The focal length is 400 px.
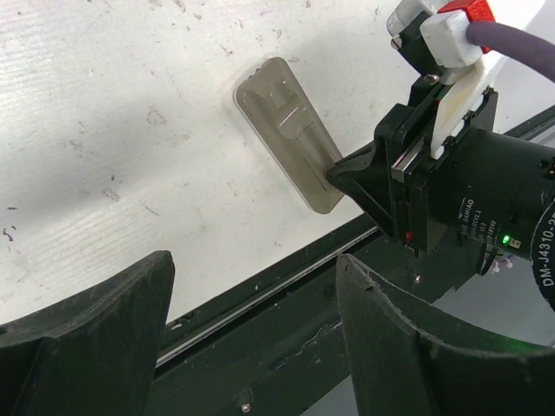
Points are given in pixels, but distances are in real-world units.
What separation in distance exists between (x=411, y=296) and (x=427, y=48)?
10.1cm

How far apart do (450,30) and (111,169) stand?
8.20 inches

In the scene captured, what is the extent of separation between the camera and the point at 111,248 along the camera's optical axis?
0.26m

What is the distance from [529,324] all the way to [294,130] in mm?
615

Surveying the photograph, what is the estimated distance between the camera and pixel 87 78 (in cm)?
23.7

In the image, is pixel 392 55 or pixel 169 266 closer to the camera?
pixel 169 266

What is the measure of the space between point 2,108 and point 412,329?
24.1 centimetres

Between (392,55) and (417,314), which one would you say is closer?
(417,314)

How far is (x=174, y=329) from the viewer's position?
0.30 metres

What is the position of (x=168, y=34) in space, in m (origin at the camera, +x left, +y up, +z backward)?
(0.072, 0.114, -0.259)

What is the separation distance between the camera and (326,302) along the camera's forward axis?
0.39m

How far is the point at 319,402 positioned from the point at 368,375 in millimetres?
347

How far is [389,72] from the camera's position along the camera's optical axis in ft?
1.24

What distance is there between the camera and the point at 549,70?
0.11 meters

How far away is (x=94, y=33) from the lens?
23.4cm

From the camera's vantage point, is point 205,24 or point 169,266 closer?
point 169,266

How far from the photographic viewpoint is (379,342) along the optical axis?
9.0 centimetres

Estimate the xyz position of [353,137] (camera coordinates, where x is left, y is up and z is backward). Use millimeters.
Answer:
(-70, 64, -367)

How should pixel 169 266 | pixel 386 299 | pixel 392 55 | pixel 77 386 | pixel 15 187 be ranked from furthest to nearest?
pixel 392 55 → pixel 15 187 → pixel 169 266 → pixel 386 299 → pixel 77 386

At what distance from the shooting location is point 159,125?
0.27 meters

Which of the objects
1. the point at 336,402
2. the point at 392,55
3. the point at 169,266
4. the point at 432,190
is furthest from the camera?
the point at 336,402

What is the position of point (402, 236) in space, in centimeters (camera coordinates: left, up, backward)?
(-8.0, -1.8, -25.5)
